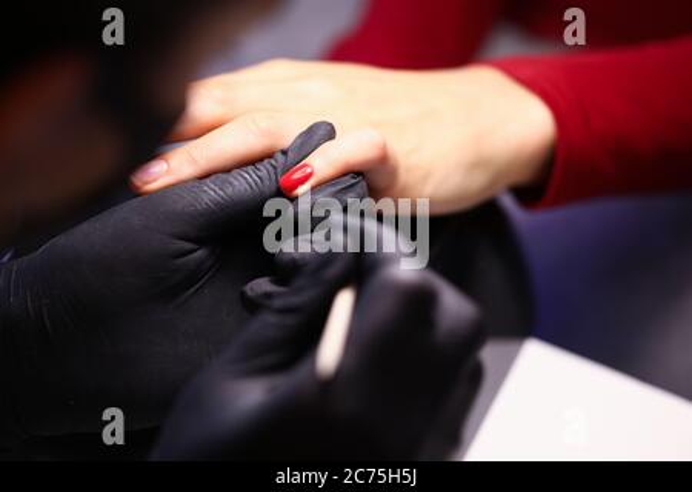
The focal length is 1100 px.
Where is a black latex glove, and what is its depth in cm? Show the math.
Location: (368, 386)
Edge pixels: (162, 432), (479, 328)
Apparent size = √((479 - 162)² + (432 - 328)²) = 334 px
Physical size ≈ 11.0 cm
Distance from the camera = focal length · physical size / apparent size = 1100 · 11.0 / 334 = 36.2 cm
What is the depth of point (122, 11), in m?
0.361
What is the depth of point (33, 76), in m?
0.353
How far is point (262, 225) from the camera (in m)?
0.430
